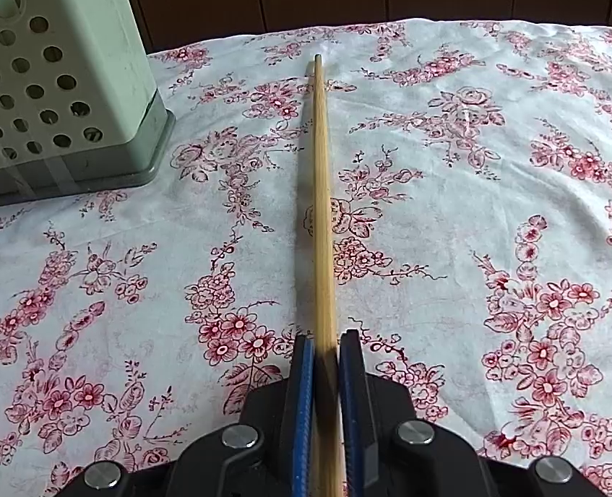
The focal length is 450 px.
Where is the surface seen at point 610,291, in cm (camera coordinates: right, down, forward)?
(10.6, 1.6, 13.0)

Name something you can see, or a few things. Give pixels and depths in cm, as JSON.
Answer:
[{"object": "holder", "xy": [16, 56], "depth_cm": 14.2}]

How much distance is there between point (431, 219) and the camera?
0.534ft

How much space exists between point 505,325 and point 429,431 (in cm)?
6.6

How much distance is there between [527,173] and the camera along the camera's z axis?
172 millimetres

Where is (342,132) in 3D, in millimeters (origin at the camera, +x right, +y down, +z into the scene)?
(17, -54, 203)

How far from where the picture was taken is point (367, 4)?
119.4cm

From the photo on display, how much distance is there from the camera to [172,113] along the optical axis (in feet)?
0.74

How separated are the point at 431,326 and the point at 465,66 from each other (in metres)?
0.17

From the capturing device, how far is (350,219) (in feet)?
0.55

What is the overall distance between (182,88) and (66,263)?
0.13 meters

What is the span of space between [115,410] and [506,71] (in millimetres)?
256

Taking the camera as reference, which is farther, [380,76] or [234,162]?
[380,76]

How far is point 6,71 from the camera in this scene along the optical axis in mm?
147

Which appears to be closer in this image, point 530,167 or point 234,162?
point 530,167

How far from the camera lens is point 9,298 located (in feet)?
0.54

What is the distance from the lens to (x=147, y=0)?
3.793 feet

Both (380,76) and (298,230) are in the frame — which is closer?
(298,230)
